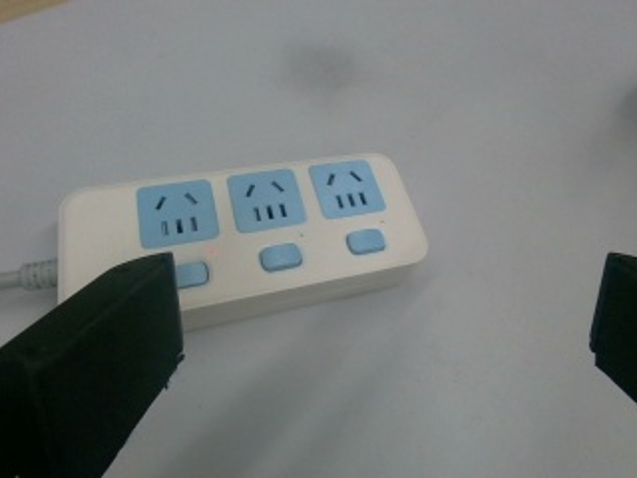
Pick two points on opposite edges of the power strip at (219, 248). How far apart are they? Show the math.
Actual size ≈ 16.4 cm
Opposite edges: (61, 268), (418, 223)
Apparent size = sqrt((418 - 61)^2 + (268 - 223)^2) = 360 px
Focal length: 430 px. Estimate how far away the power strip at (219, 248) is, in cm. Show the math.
Depth = focal length * actual size / apparent size = 430 * 16.4 / 360 = 19.6 cm
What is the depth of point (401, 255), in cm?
21.2
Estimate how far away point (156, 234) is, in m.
0.195
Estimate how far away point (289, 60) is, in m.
0.311
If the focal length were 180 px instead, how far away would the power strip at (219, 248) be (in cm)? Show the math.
Depth = focal length * actual size / apparent size = 180 * 16.4 / 360 = 8.2 cm
